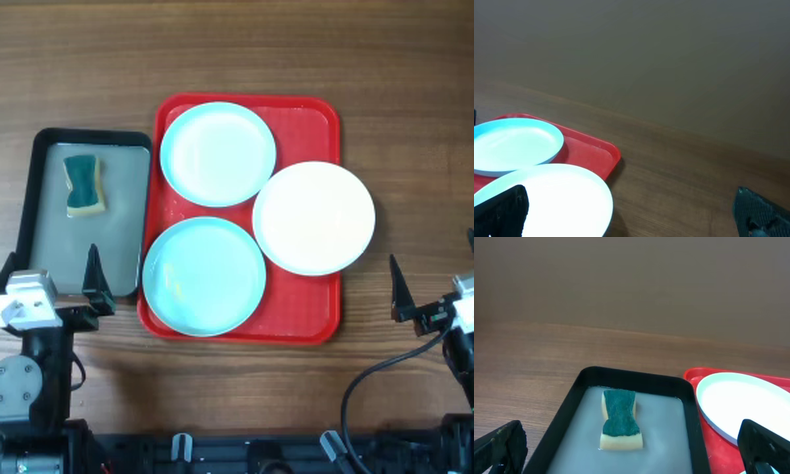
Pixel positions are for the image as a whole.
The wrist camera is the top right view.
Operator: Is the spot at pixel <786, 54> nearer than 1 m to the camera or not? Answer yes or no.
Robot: Yes
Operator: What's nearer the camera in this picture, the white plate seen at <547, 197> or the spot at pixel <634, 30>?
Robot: The white plate seen at <547, 197>
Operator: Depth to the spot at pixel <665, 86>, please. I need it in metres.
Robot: About 0.598 m
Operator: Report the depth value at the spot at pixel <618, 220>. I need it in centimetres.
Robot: About 31.0 cm
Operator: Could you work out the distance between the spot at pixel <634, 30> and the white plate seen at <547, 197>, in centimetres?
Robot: About 45.4 cm
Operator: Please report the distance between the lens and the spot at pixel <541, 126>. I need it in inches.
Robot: About 18.8 in
